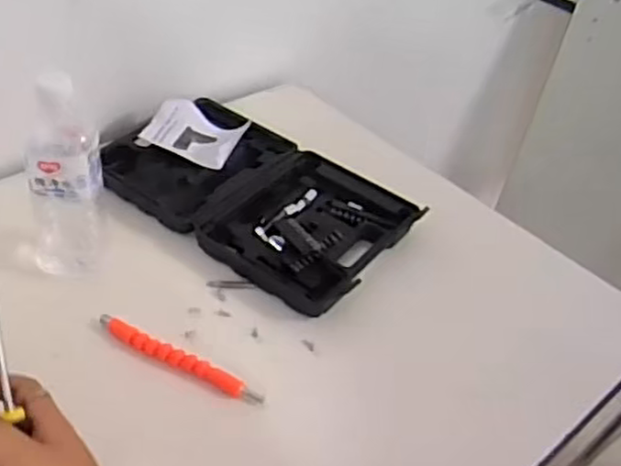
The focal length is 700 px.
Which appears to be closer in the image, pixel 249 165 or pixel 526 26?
pixel 249 165

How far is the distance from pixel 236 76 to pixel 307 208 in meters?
0.295

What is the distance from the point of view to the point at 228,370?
2.051 feet

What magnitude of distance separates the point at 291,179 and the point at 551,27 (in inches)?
32.10

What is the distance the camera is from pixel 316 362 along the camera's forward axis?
0.634 meters

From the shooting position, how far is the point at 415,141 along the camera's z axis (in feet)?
4.804

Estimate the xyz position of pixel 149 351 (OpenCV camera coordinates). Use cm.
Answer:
(-14.5, 10.6, 62.0)

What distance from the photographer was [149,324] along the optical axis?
653mm

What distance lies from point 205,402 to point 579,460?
887mm

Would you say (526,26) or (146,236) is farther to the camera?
(526,26)

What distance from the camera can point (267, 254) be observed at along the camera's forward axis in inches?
28.78

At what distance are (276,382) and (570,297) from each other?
12.57 inches

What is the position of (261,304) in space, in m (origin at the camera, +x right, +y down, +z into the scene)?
(-0.049, 0.070, 0.690)

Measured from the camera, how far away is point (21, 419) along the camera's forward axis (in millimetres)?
413

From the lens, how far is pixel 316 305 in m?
0.687

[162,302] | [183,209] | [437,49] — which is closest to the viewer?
[162,302]

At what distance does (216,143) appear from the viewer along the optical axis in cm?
83.5

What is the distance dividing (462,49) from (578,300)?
0.791 meters

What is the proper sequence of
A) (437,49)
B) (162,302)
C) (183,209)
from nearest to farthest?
(162,302), (183,209), (437,49)

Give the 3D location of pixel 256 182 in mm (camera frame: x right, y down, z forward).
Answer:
(-64, -59, 797)

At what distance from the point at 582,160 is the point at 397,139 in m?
0.445

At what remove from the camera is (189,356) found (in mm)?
618

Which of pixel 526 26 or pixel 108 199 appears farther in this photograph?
pixel 526 26
